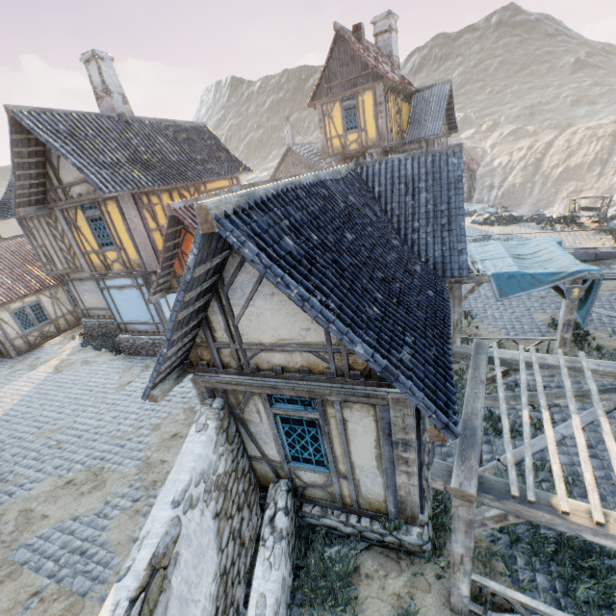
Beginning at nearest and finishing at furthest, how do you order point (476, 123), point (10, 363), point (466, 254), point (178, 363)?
1. point (178, 363)
2. point (466, 254)
3. point (10, 363)
4. point (476, 123)

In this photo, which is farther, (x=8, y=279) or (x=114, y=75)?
(x=8, y=279)

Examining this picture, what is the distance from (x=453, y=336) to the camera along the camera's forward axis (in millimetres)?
9680

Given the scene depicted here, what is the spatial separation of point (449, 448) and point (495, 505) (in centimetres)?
432

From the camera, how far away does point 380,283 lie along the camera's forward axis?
5.44 m

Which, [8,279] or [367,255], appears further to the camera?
[8,279]

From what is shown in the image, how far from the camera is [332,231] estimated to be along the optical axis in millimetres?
5383

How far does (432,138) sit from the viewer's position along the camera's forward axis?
19.8 metres

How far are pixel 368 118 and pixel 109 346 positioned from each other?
18.7 metres

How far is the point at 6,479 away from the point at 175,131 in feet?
51.0

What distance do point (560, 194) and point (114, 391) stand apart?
65.0 meters

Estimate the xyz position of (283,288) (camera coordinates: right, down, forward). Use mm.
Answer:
(-283, -228, 3555)

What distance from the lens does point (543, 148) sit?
5841 centimetres

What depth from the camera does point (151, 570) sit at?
3.45m

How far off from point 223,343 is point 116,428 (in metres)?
7.58

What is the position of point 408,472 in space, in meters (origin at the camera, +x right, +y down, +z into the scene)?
(1.65, 2.69, 5.05)

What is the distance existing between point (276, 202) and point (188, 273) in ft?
5.67

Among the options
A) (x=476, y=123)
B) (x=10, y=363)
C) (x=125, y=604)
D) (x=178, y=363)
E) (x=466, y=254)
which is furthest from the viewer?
(x=476, y=123)

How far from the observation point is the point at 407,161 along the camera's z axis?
9148 mm

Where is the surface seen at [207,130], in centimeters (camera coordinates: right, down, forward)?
(-585, -1033, 1792)

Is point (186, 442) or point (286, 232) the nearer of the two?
point (286, 232)

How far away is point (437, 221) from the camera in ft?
27.6

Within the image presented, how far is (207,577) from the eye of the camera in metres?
4.43
